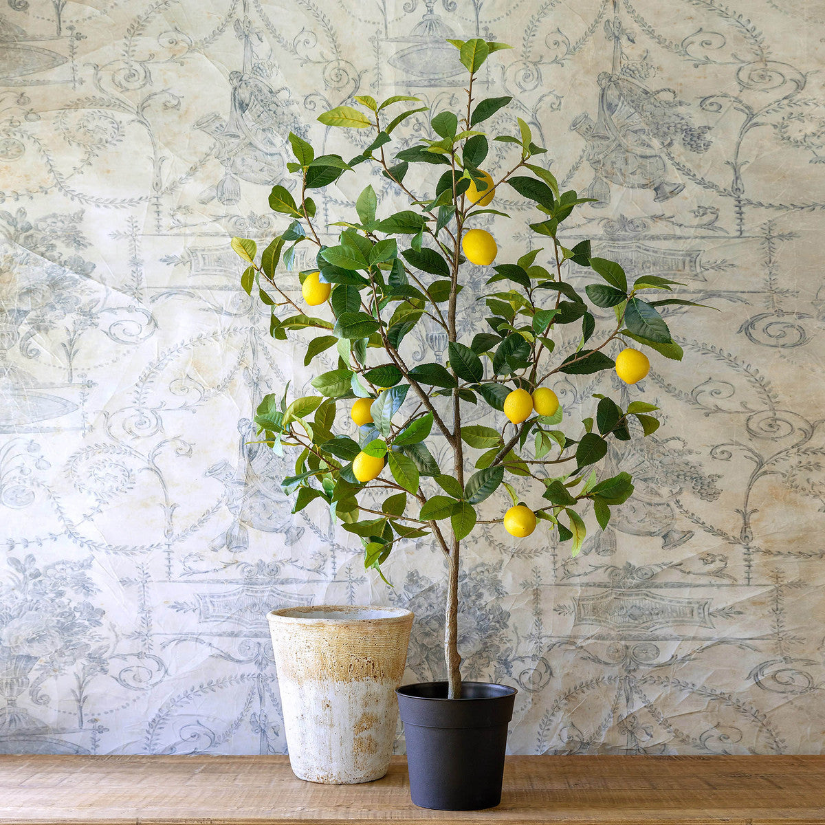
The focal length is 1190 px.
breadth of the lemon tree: 0.65 metres
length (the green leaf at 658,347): 0.09 metres
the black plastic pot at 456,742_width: 0.19 metres
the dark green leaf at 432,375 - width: 0.03 metres
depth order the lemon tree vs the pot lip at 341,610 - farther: the pot lip
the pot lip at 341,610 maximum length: 0.23 metres
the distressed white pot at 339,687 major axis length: 0.27 metres
